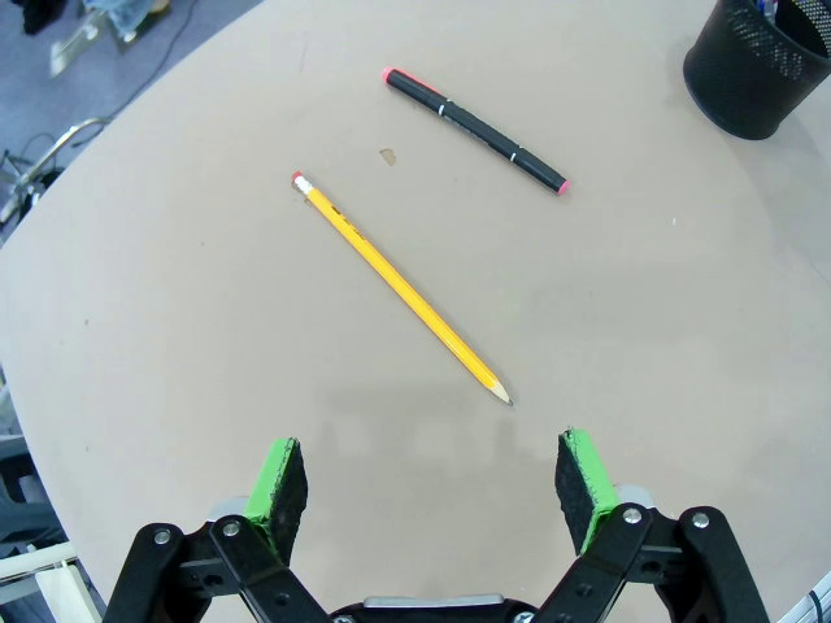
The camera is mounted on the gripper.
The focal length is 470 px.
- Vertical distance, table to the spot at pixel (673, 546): 15.1 centimetres
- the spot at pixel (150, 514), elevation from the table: 0.0 centimetres
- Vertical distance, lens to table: 25.0 centimetres
